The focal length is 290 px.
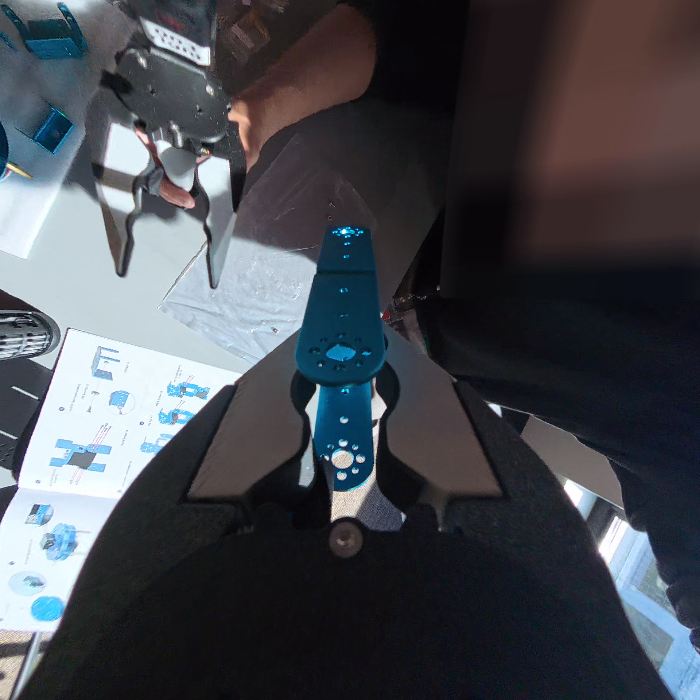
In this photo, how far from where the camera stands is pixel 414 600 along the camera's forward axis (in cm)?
4.5

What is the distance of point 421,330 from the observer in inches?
24.51

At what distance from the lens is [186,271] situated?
39.5 cm

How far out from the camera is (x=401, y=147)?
45.9 centimetres

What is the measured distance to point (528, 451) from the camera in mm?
72

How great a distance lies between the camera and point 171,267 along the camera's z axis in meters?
0.390

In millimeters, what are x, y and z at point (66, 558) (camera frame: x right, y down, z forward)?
(-369, 272, 382)

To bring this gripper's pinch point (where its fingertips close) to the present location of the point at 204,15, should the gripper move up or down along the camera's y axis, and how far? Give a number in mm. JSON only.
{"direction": "up", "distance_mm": 169}

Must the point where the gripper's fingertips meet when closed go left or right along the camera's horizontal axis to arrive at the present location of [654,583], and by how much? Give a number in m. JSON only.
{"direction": "right", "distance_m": 1.262}

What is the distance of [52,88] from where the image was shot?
13.11 inches

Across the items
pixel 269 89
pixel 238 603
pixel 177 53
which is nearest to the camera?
pixel 238 603

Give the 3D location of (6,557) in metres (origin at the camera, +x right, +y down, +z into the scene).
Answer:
(-0.425, 0.257, 0.363)

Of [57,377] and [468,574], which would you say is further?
[57,377]

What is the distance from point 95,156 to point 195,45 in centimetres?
9.9

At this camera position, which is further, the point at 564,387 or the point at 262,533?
the point at 564,387

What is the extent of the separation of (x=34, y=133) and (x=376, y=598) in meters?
0.542

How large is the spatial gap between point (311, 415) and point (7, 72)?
538 mm

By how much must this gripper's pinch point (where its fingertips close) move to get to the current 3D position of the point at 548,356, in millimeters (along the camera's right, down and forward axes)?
(251, 22, 218)

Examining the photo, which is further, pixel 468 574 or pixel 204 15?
pixel 204 15

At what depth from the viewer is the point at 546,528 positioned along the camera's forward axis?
5.7 centimetres

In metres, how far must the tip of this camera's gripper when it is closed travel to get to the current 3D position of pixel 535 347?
0.334

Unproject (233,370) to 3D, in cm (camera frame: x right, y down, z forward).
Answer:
(-17.0, 2.9, 42.7)

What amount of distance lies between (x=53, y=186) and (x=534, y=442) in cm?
177.1

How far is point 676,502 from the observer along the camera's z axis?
28.8 centimetres

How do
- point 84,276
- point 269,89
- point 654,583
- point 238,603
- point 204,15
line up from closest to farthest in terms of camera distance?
point 238,603, point 204,15, point 269,89, point 84,276, point 654,583

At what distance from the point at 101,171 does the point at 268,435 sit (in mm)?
245
